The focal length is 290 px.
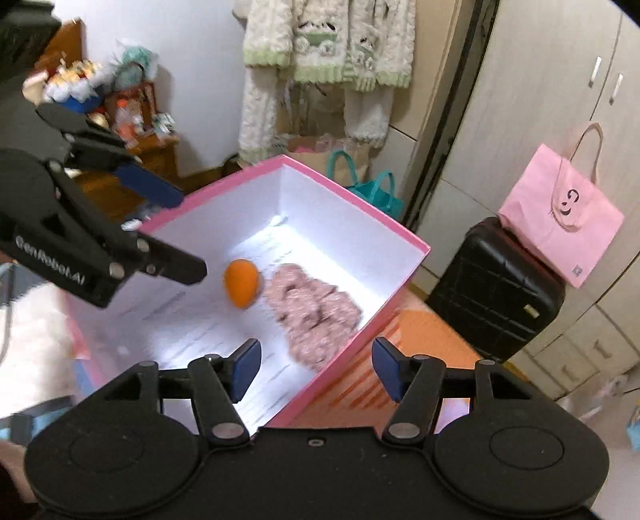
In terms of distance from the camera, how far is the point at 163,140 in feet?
2.791

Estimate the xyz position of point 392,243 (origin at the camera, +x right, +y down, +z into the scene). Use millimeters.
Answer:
(79, -36, 297)

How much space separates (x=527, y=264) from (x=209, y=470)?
0.850m

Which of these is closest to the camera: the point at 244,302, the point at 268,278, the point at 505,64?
the point at 244,302

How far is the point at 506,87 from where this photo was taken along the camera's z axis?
1.882ft

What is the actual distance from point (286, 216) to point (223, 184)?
4.65 inches

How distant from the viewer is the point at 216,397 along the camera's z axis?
72mm

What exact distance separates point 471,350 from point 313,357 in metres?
0.203

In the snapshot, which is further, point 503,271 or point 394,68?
point 394,68

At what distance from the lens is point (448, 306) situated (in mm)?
857

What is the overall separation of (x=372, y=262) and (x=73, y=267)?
292 mm

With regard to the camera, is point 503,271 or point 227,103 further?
point 227,103

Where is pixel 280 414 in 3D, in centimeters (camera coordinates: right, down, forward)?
(-2.2, 8.5, 17.3)

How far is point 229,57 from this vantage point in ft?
3.443

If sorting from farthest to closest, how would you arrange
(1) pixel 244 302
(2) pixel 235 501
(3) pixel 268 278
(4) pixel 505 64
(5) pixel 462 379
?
(4) pixel 505 64 → (3) pixel 268 278 → (1) pixel 244 302 → (5) pixel 462 379 → (2) pixel 235 501

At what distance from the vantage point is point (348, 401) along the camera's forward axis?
0.278m

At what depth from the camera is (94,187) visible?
0.784m

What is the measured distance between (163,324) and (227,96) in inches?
52.01

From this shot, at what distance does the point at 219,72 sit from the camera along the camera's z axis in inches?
42.51

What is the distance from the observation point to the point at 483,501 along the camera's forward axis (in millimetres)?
31

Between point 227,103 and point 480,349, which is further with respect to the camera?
point 227,103

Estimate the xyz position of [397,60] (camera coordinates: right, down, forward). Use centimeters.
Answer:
(26.3, -68.9, 73.3)

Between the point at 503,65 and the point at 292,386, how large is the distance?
0.922 m
